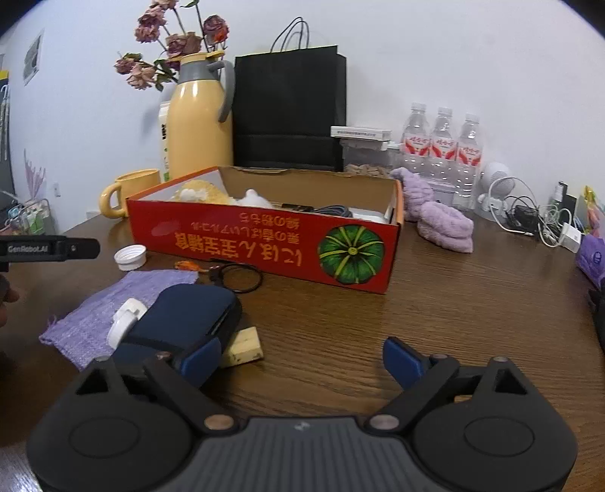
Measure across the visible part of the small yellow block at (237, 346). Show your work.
Physical size ≈ 2.0 cm
Edges: (234, 334), (242, 364)
Size in the image = √((242 − 234)² + (364 − 334)²) = 31 px
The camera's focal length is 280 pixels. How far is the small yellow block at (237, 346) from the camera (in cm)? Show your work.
Depth = focal length × physical size / size in the image = 280 × 2.0 / 31 = 18.1 cm
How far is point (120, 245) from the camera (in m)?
0.346
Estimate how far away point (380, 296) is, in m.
0.253
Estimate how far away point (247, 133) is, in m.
0.571
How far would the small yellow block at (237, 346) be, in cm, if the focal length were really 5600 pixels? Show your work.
Depth = focal length × physical size / size in the image = 5600 × 2.0 / 31 = 361.3 cm
